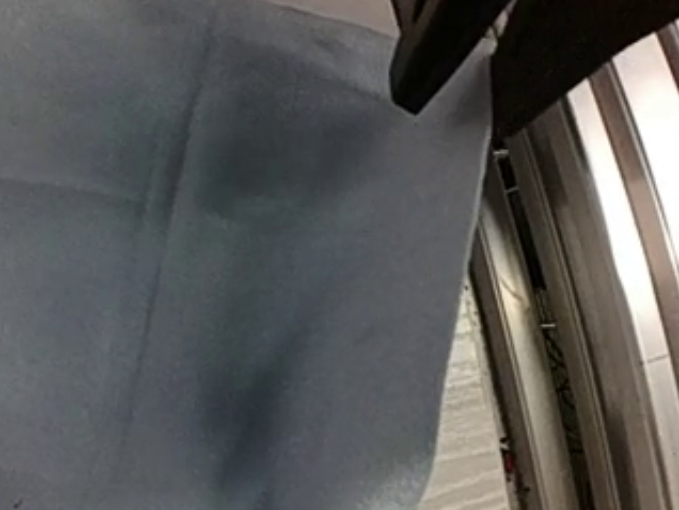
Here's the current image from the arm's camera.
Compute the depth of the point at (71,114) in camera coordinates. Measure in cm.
13.9 centimetres.
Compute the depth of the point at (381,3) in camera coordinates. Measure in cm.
16.7 centimetres.
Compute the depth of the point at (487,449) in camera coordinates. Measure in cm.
14.6 centimetres.
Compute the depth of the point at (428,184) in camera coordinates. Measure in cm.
14.7 centimetres.
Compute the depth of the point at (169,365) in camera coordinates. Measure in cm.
13.2 centimetres.
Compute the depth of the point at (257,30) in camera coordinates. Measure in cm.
15.5 centimetres.
